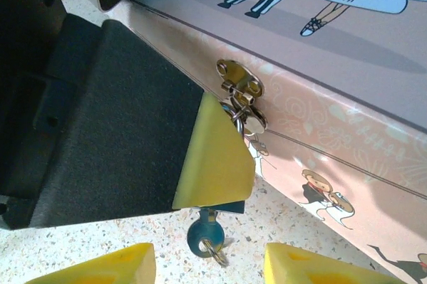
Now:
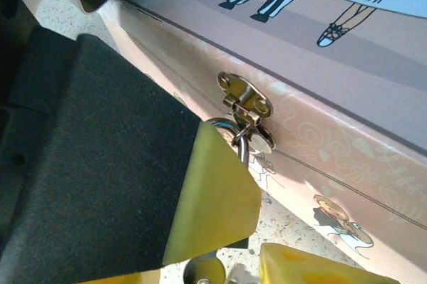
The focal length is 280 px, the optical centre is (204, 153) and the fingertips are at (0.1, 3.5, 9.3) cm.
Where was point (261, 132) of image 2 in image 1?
[254, 112]
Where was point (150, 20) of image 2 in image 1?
[157, 18]
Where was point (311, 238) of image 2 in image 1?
[304, 223]
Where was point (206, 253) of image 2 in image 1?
[207, 206]
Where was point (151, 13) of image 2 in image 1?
[159, 12]
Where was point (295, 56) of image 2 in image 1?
[282, 44]
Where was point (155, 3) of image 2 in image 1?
[161, 4]
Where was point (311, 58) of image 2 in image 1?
[295, 45]
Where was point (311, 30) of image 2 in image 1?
[296, 23]
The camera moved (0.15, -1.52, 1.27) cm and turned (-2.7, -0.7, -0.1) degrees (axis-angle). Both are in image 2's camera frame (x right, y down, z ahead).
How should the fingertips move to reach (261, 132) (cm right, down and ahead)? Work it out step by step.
Match in image 1: (254, 112)
Lens distortion: small
With the camera's turn undone = (254, 112) rotated by (2.7, 0.7, 0.1) degrees = (258, 98)
Parallax in y = 98 - 132 = -34 px
Pixels from centre = 98 - 153 = -55 px
Depth = (focal length * move down - pixels from centre * move ahead) / parallax = (280 * (-1.52) - (-55) * 1.27) / (-34) = (-425.6 - (-69.85)) / (-34) = -355.75 / (-34) = 10.5 cm
Right of the camera = (x - centre x) * depth / focal length = (261 - 204) * 10.5 / 280 = 2.1 cm
Down from the camera = (y - centre y) * depth / focal length = (132 - 153) * 10.5 / 280 = -0.8 cm
From the fingertips = (right, down, depth) - fingertips = (2.1, -0.8, 10.5) - (0.1, 3.5, 9.3) = (2.0, -4.3, 1.2) cm
Would the fingertips close on that exact spot? no
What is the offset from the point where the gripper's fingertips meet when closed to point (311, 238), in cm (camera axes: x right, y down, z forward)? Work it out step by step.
Match in image 1: (304, 223)
Lens distortion: small
With the camera's turn undone = (304, 223) rotated by (2.7, 0.7, 0.1) degrees = (307, 210)
Parallax in y = 210 - 238 = -28 px
Pixels from centre = 210 - 153 = 57 px
Depth = (focal length * move down - pixels from centre * move ahead) / parallax = (280 * (-1.52) - 57 * 1.27) / (-28) = (-425.6 - 72.39) / (-28) = -497.99 / (-28) = 17.8 cm
Right of the camera = (x - centre x) * depth / focal length = (311 - 204) * 17.8 / 280 = 6.8 cm
Down from the camera = (y - centre y) * depth / focal length = (238 - 153) * 17.8 / 280 = 5.4 cm
From the fingertips = (right, down, depth) - fingertips = (6.8, 5.4, 17.8) - (0.1, 3.5, 9.3) = (6.7, 1.9, 8.5) cm
Would the fingertips close on that exact spot? no
